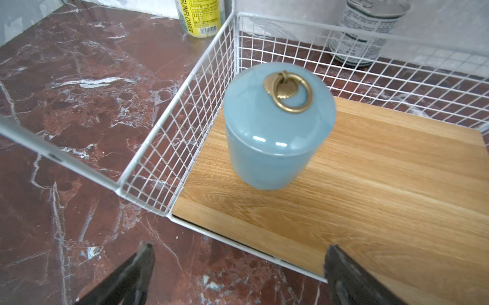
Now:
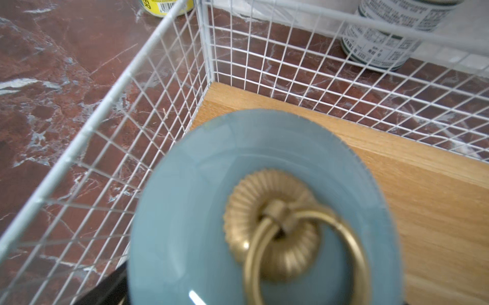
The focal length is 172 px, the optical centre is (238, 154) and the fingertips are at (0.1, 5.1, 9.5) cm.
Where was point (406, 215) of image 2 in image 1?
[372, 149]
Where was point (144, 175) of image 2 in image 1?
[193, 133]
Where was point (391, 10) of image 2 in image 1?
[356, 24]
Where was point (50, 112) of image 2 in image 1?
[130, 96]
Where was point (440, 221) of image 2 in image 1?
[397, 152]
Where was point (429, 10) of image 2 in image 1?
[380, 22]
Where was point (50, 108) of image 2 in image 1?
[130, 94]
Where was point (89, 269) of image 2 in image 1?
[164, 182]
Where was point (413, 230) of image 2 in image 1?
[377, 157]
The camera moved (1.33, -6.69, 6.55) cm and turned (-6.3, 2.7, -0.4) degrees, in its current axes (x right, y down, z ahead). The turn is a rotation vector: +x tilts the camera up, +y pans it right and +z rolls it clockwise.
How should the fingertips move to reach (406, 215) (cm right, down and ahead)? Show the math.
In image 1: (372, 149)
Lens distortion: small
With the camera's turn undone = (372, 149) rotated by (6.3, -2.7, 0.4) degrees = (361, 131)
Disparity in y = 131 − 215 = -84 px
Pixels from centre = 131 − 154 = -23 px
Depth = (focal length × move down − pixels from centre × move ahead) ÷ disparity = (172 × (-6.69) − (-23) × 6.55) ÷ (-84) = (-1150.68 − (-150.65)) ÷ (-84) = -1000.03 ÷ (-84) = 11.9 cm
Right of the camera ≈ 11.6 cm
Down from the camera ≈ 4.0 cm
From the fingertips = (right, down, depth) − fingertips = (11.6, 4.0, 11.9) − (0.1, 5.1, 9.5) = (11.5, -1.1, 2.4) cm
Is that point where the fingertips would close? no
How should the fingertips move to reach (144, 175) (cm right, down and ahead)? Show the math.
In image 1: (193, 133)
Lens distortion: small
With the camera's turn undone = (193, 133) rotated by (6.3, -2.7, 0.4) degrees = (183, 113)
Disparity in y = 113 − 175 = -62 px
Pixels from centre = 113 − 154 = -41 px
Depth = (focal length × move down − pixels from centre × move ahead) ÷ disparity = (172 × (-6.69) − (-41) × 6.55) ÷ (-62) = (-1150.68 − (-268.55)) ÷ (-62) = -882.13 ÷ (-62) = 14.2 cm
Right of the camera = (x − centre x) × depth ÷ focal length = (144 − 238) × 14.2 ÷ 172 = -7.8 cm
Down from the camera = (y − centre y) × depth ÷ focal length = (175 − 154) × 14.2 ÷ 172 = 1.7 cm
From the fingertips = (right, down, depth) − fingertips = (-7.8, 1.7, 14.2) − (0.1, 5.1, 9.5) = (-7.9, -3.4, 4.7) cm
Is that point where the fingertips would close? no
